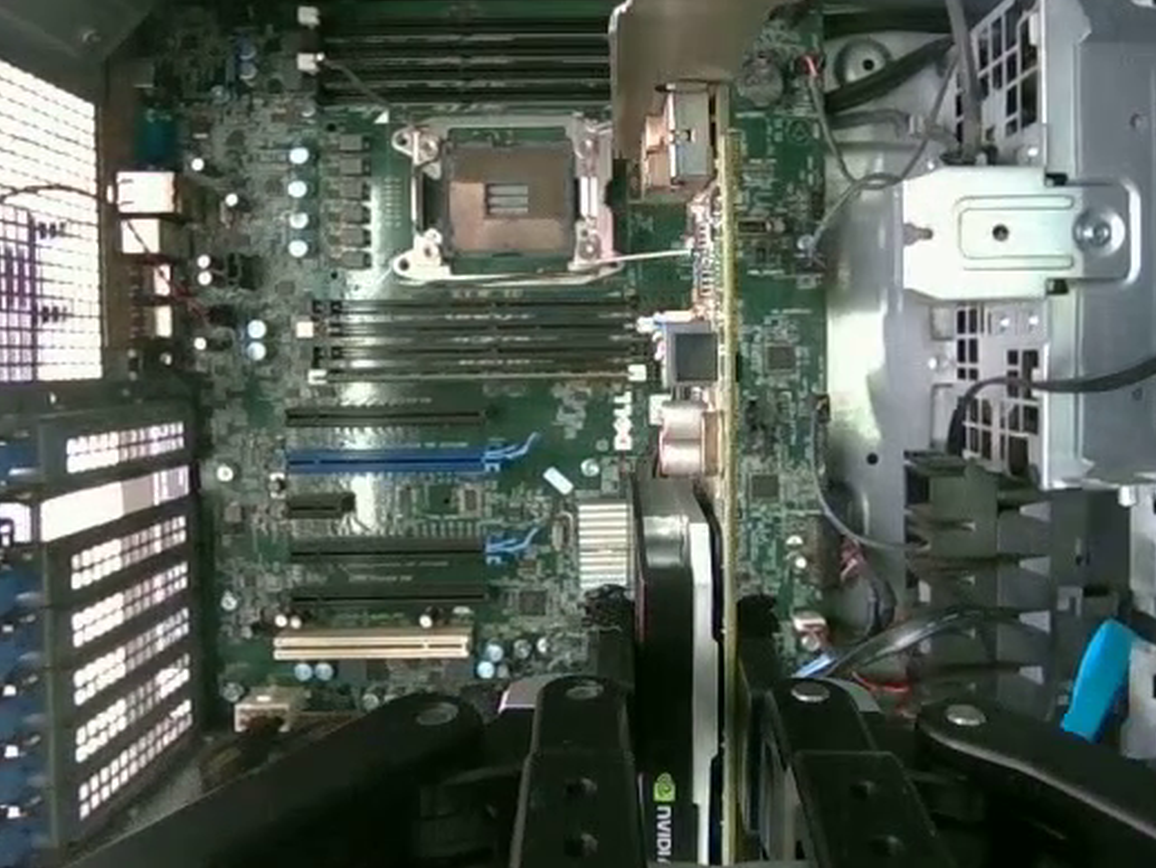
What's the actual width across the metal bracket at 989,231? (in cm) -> 4.7 centimeters
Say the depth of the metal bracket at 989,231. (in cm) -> 32.1 centimeters
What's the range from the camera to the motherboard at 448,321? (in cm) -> 39.6 centimeters
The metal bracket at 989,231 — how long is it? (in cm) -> 8.7 centimeters
